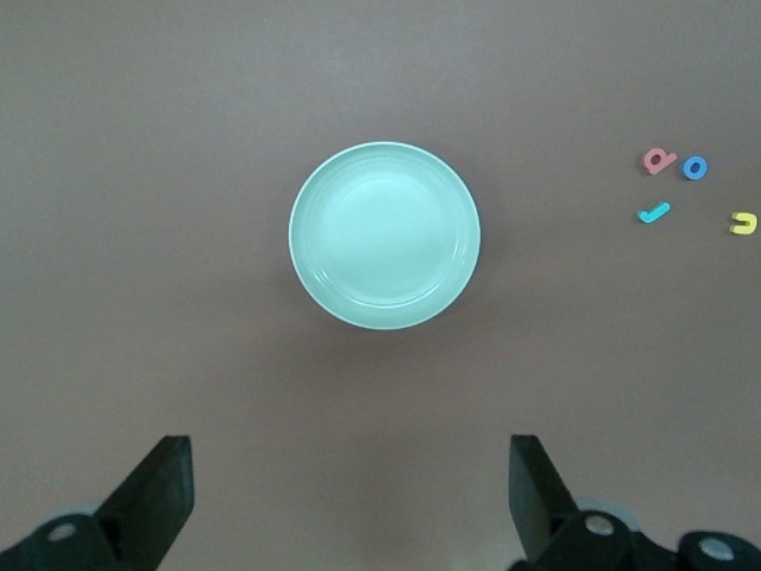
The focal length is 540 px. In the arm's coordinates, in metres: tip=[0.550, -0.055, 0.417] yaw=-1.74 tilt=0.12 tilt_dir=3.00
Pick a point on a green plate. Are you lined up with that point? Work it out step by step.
Green plate: at (383, 222)
Where the gripper would land: (375, 220)
Gap right in the picture: about 0.009 m
Gap up in the picture: about -0.004 m
Picture right, in the arm's axes = (cos(yaw), sin(yaw)) = (cos(-1.74), sin(-1.74)) = (-0.168, -0.986)
Picture up, in the arm's axes = (-sin(yaw), cos(yaw)) = (0.986, -0.168)
Move = gap right * picture right + gap up * picture up = 0.009 * (-0.168, -0.986) + (-0.004) * (0.986, -0.168) = (-0.005, -0.008) m
Target = tip + move = (0.550, -0.055) + (-0.005, -0.008) = (0.545, -0.063) m
Distance to move = sqrt((-0.005)^2 + (-0.008)^2) = 0.009 m
Lined up (within 0.02 m)? 0.009 < 0.02, so yes
